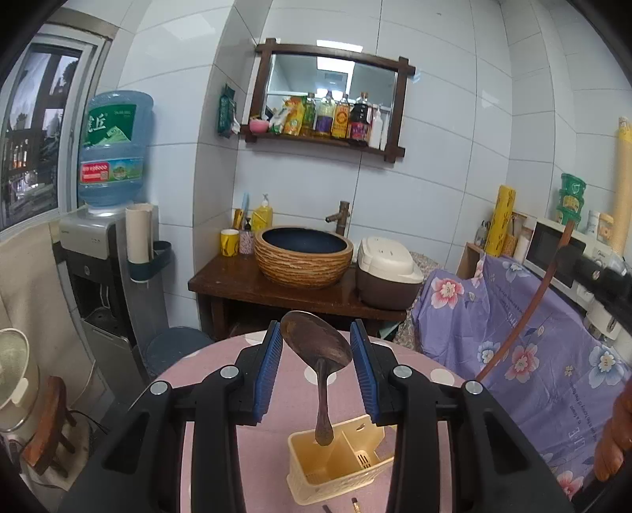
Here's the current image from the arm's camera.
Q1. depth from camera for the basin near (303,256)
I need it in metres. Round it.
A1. Maybe 0.78 meters.

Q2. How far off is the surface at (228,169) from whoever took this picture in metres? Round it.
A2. The surface at (228,169) sits about 0.99 meters away.

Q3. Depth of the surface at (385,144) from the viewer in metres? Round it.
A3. Estimated at 0.99 meters.

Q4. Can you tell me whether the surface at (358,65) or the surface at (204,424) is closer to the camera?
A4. Should be the surface at (204,424).

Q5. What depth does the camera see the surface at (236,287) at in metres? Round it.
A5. About 0.81 meters.

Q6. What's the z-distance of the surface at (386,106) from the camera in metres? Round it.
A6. Roughly 0.96 meters.

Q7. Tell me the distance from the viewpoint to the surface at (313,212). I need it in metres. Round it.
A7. Somewhere near 1.16 meters.

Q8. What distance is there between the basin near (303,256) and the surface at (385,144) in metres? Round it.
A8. 0.67 meters or so.

